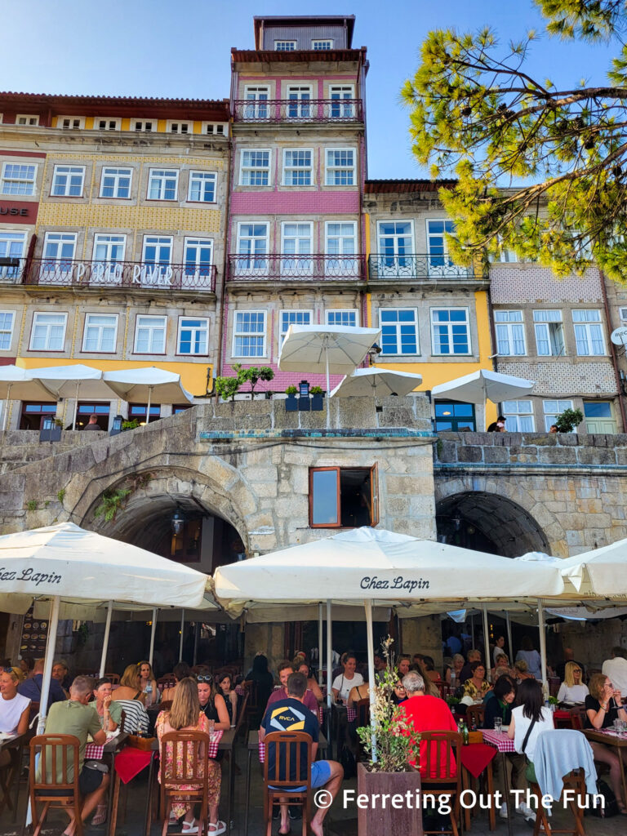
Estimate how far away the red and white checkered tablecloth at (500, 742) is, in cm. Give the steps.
Edges: (482, 738), (514, 744)
True span: about 28.9 cm
Span in pixels = sqrt((514 - 482)^2 + (744 - 738)^2) = 33 px
Focal length: about 660 px
Distance from the camera = focal length * true span / span in pixels = 660 * 28.9 / 33 = 578.0 cm
